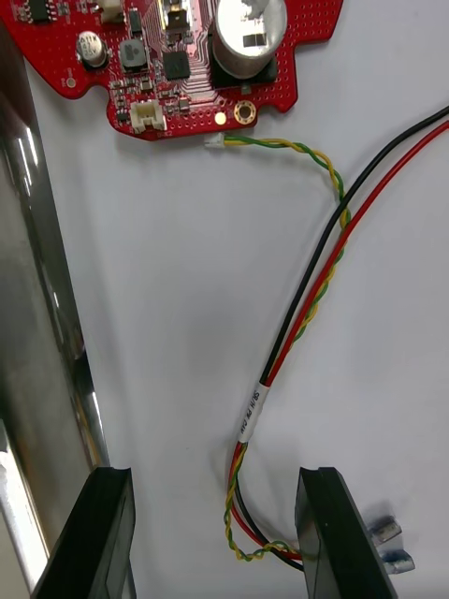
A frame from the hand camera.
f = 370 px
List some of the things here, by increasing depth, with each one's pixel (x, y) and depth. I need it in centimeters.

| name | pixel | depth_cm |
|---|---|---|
| shiny metal object | [247, 34] | 8.0 |
| shiny metal object | [92, 51] | 8.8 |
| red circuit board | [191, 106] | 9.7 |
| shiny metal object | [51, 437] | 11.5 |
| wire cable harness | [294, 326] | 11.7 |
| shiny metal object | [386, 528] | 13.4 |
| shiny metal object | [398, 561] | 13.6 |

